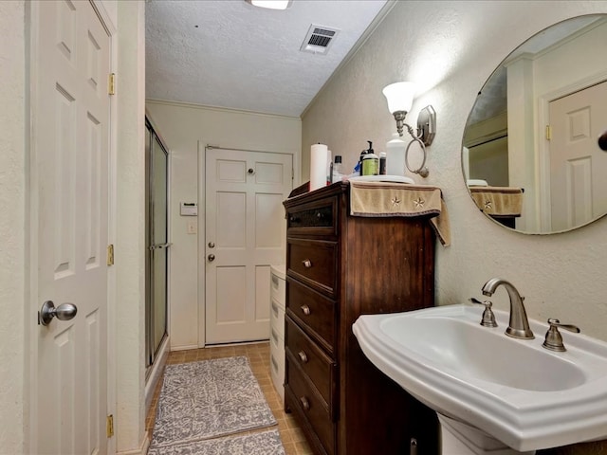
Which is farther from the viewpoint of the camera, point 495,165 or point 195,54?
point 195,54

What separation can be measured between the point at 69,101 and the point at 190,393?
197cm

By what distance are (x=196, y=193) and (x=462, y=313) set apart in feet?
8.63

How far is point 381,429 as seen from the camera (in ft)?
3.88

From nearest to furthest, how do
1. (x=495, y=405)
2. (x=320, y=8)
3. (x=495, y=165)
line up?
1. (x=495, y=405)
2. (x=495, y=165)
3. (x=320, y=8)

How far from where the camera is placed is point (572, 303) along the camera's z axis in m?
0.86

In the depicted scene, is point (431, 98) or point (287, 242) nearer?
point (431, 98)

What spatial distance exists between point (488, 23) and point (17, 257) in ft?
5.48

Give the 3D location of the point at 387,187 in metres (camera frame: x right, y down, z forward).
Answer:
(0.33, -0.16, 1.18)

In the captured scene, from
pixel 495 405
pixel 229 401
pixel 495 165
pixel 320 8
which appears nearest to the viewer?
pixel 495 405

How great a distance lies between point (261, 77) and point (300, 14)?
0.80m

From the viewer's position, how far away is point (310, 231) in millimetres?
1465

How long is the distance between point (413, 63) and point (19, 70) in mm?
1539

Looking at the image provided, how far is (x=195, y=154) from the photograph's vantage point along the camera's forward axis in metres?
3.03

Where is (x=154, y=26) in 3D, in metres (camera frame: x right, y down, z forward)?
(-0.93, -1.26, 1.87)

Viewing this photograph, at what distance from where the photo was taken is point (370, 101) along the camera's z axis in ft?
6.26

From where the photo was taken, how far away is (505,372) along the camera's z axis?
0.87 metres

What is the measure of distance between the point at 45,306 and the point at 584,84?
1655 mm

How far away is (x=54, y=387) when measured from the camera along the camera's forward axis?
0.92 meters

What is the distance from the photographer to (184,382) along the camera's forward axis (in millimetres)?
2299

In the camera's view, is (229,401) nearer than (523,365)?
No

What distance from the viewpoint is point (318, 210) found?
1.39 m

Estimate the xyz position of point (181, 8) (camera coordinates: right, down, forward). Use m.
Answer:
(-0.69, -1.25, 1.70)
